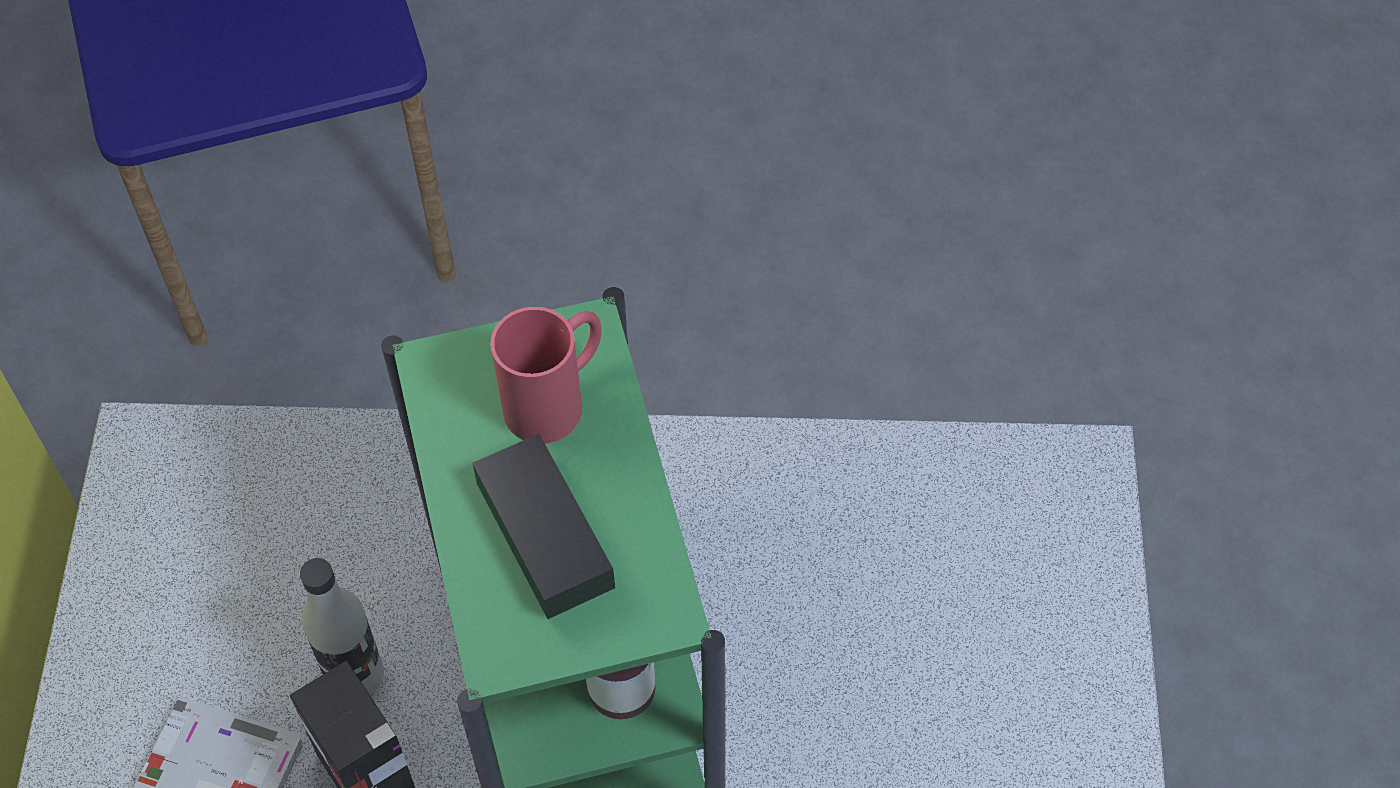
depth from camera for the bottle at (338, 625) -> 195 cm
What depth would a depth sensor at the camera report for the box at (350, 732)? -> 189 cm
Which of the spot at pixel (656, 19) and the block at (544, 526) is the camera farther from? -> the spot at pixel (656, 19)
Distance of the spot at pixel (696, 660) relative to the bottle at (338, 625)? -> 38 cm
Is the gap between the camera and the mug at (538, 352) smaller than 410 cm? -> yes
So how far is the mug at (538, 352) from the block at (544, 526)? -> 16 cm
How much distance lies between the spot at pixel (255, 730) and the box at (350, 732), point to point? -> 19 cm
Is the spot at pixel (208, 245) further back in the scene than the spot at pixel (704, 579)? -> yes
